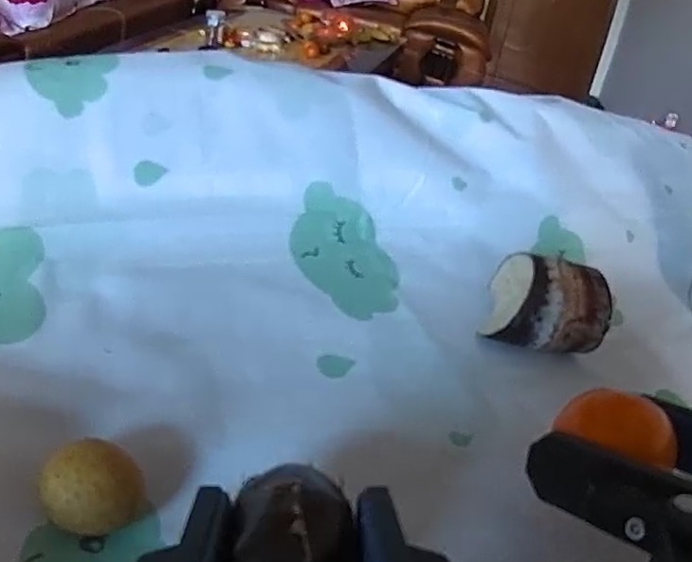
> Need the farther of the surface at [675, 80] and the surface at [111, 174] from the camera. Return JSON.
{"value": "surface at [675, 80]"}
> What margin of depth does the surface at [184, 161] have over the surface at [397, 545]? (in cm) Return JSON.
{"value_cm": 14.3}
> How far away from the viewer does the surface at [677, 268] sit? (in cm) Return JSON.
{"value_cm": 31.1}
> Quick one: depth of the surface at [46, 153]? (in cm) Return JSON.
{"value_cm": 21.4}
